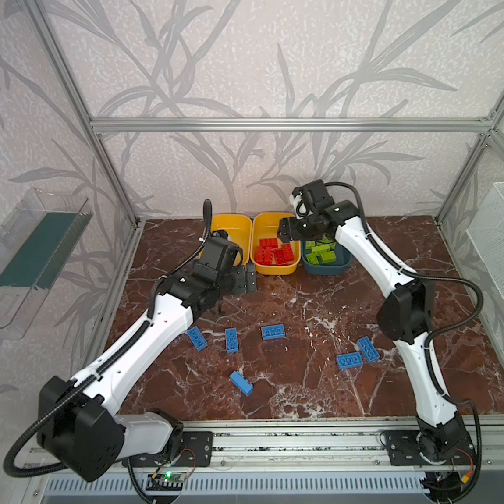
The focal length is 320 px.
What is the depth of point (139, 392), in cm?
83.8
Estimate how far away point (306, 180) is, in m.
1.148
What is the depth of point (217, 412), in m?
0.808
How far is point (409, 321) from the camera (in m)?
0.609
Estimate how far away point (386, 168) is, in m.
1.112
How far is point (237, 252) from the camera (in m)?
0.632
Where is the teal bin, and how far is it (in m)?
(335, 268), 1.077 m
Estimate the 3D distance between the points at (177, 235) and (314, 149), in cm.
57.9
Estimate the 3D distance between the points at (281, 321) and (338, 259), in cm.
29.8
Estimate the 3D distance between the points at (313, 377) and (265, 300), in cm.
26.6
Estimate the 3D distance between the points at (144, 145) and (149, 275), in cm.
41.9
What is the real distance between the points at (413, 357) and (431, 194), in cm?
76.7
